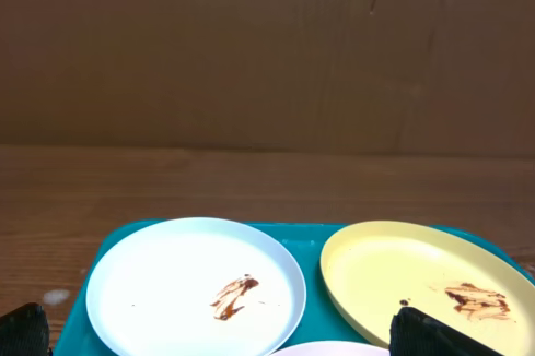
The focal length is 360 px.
How far away along the pointing direction is the yellow-green plate seen at x=438, y=294 from the gripper fingertips, in millimeters? Number only.

185

Tell me the gap between the fingertips and the back white plate seen at x=196, y=294. Measure in millimeters. Number only.

232

Sideways adjustment for the yellow-green plate seen at x=438, y=294, in millimeters? Number only. Use signs: + is right.

204

